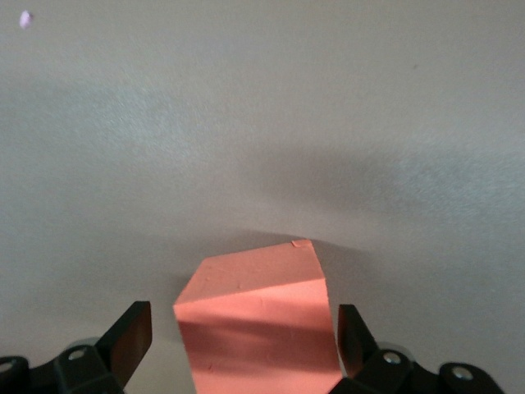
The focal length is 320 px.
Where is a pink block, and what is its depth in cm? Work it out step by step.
Pixel: (252, 309)
Endpoints: (184, 341), (330, 313)
Apparent size = sqrt((330 - 184)^2 + (341 - 313)^2) = 149 px
Real size ≈ 6.0 cm
Distance from the camera = focal length * real size / apparent size = 320 * 6.0 / 149 = 12.9 cm
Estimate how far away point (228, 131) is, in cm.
17.4
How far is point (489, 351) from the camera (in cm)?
18.4
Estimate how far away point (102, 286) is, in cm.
19.2
